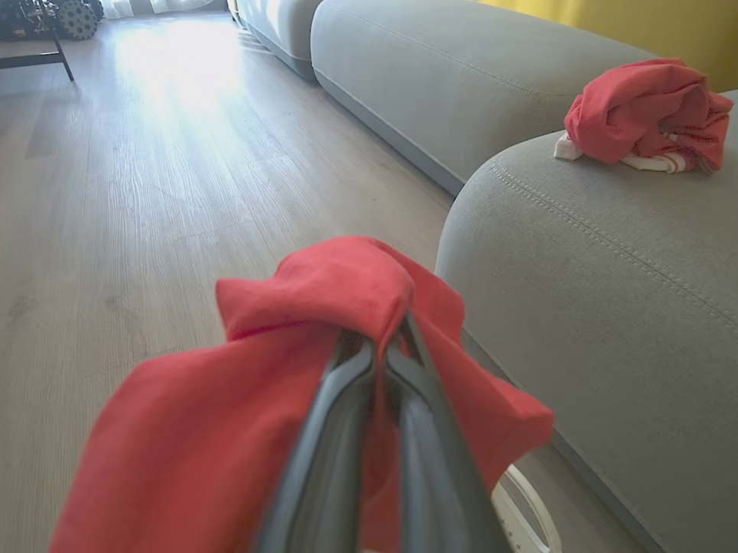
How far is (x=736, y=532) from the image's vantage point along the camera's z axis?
28.0cm

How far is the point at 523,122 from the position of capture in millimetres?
678

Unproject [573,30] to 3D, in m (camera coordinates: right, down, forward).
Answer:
(0.527, -0.637, 0.905)

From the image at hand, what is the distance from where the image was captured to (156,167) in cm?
111.9

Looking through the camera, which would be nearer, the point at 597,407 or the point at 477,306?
the point at 597,407

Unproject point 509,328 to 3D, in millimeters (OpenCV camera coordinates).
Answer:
(172, 64, 458)

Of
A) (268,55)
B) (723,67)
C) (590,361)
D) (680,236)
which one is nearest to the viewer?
(680,236)

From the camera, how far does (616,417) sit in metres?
0.355

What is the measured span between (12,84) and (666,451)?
257.3 centimetres

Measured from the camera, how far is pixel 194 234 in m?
0.891

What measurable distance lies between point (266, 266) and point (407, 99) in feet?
1.841

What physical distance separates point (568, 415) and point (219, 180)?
39.97 inches

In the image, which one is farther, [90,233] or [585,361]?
[90,233]

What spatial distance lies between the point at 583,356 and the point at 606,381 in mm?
30

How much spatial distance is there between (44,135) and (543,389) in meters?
1.694

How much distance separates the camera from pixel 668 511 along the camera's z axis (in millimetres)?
330

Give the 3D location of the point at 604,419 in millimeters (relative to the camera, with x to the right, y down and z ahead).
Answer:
(238, 146, 368)

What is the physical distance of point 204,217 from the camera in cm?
94.1

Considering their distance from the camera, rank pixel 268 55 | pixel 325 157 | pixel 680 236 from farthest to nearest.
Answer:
pixel 268 55, pixel 325 157, pixel 680 236

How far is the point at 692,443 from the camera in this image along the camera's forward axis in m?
0.296

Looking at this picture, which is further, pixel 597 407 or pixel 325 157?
pixel 325 157

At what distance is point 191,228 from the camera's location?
90.9 centimetres

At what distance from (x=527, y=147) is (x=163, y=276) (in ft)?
2.380
